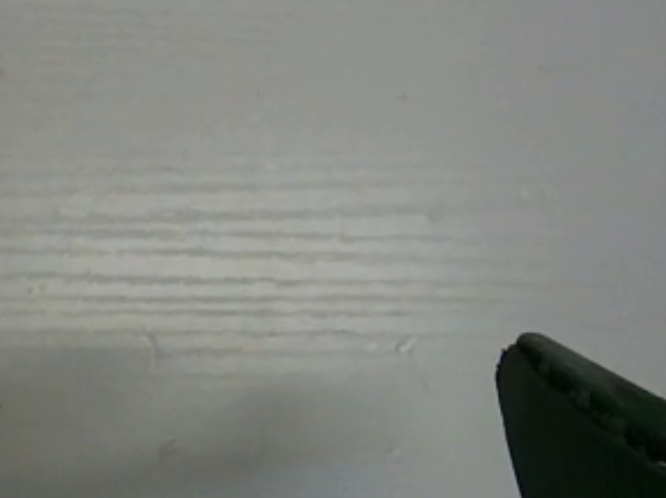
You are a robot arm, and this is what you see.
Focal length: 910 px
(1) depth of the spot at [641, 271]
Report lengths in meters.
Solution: 0.243 metres
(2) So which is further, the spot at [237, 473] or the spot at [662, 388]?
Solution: The spot at [662, 388]
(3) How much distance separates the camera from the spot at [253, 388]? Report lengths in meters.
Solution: 0.209 metres
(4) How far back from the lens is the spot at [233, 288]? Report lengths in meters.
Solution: 0.210 metres
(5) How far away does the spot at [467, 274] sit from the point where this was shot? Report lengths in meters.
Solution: 0.228 metres
